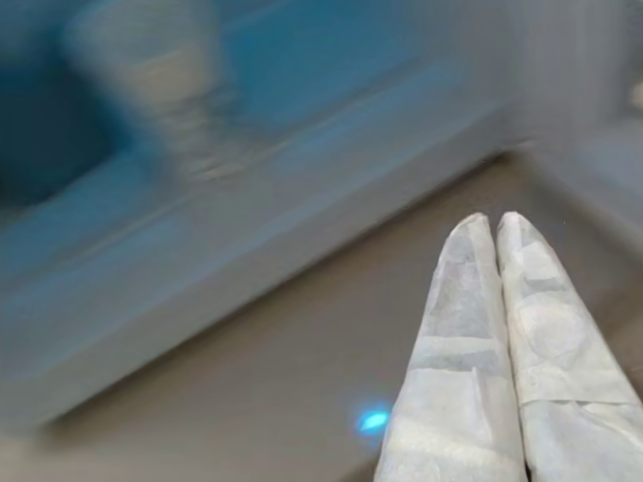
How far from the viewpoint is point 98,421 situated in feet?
1.32

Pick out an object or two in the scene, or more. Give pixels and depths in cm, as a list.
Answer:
- counter (223, 457): 36.2 cm

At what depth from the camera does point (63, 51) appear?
43.7 centimetres

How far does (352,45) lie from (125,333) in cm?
26.2

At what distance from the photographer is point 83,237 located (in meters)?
0.43

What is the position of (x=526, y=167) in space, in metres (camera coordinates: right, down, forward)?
(0.142, -0.051, 0.428)

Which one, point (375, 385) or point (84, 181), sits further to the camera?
point (84, 181)

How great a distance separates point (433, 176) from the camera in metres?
0.41

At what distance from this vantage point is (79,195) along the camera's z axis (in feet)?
1.51

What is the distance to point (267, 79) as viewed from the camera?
488 millimetres

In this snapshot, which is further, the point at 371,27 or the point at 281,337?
the point at 371,27

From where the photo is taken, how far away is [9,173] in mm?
448

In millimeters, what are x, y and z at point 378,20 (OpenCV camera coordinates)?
(46, -169, 500)

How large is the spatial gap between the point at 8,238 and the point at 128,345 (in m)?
0.13

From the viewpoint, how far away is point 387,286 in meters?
0.41

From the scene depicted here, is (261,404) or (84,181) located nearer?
(261,404)

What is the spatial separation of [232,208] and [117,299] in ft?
0.28

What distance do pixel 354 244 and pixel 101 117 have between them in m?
0.19
